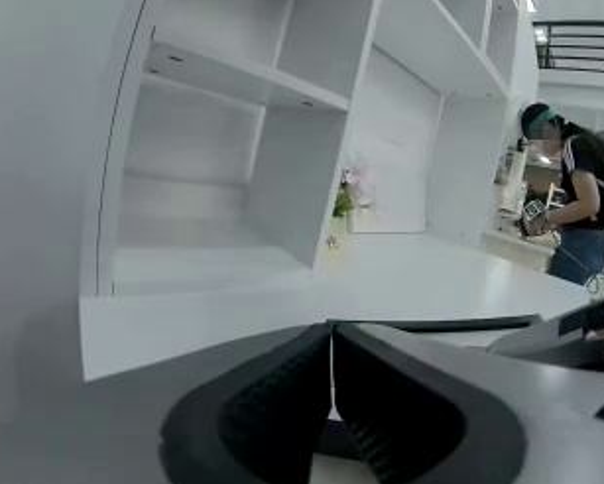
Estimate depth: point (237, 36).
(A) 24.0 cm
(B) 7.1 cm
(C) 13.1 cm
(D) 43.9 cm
(D)
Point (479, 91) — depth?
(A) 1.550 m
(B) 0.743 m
(B)
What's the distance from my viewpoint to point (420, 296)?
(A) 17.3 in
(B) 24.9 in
(A)
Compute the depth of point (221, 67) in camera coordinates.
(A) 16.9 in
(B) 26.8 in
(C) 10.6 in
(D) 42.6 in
(C)
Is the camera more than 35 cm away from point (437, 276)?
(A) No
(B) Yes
(B)
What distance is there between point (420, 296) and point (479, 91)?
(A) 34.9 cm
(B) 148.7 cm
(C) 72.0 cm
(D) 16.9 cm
(C)
